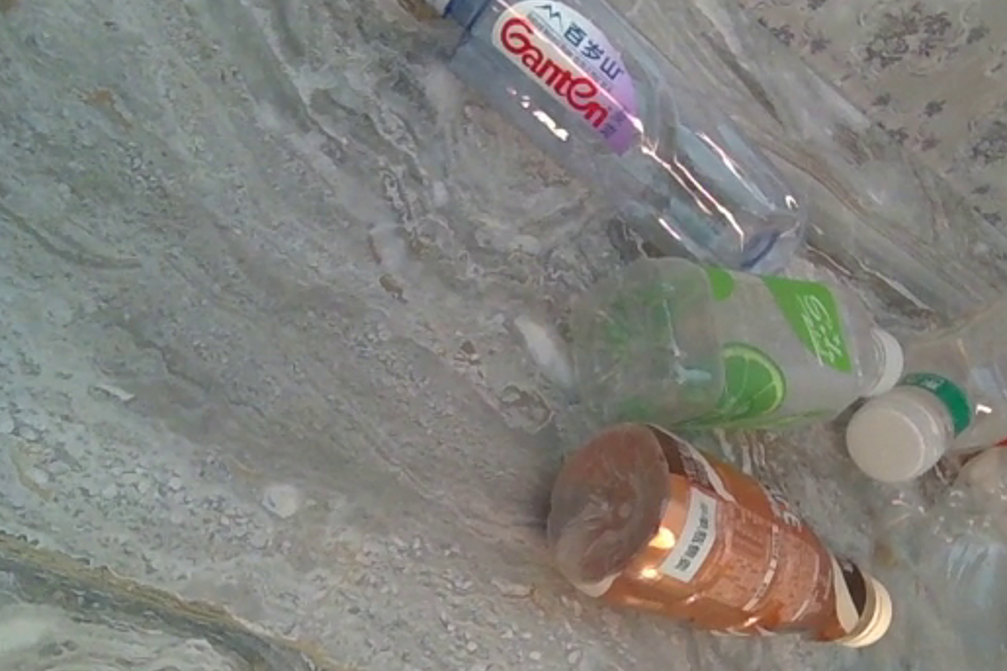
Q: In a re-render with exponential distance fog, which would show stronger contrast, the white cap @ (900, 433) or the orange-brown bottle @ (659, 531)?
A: the orange-brown bottle
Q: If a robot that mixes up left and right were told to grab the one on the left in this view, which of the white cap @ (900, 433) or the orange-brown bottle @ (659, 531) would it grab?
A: the white cap
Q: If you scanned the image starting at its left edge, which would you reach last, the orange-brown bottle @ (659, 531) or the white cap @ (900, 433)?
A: the white cap
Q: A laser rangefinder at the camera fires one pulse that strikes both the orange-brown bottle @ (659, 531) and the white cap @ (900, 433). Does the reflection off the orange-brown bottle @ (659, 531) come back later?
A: no
